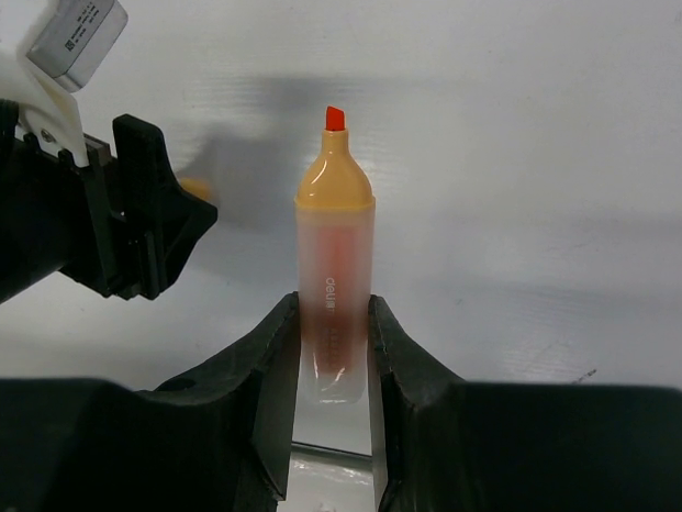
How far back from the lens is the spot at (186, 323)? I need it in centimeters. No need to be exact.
33 cm
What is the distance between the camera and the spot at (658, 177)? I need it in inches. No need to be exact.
10 in
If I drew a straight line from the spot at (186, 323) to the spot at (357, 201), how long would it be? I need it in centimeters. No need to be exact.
25 cm
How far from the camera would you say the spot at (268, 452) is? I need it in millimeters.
87 mm
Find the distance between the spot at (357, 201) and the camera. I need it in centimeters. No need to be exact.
12 cm
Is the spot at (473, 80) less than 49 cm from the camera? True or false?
true
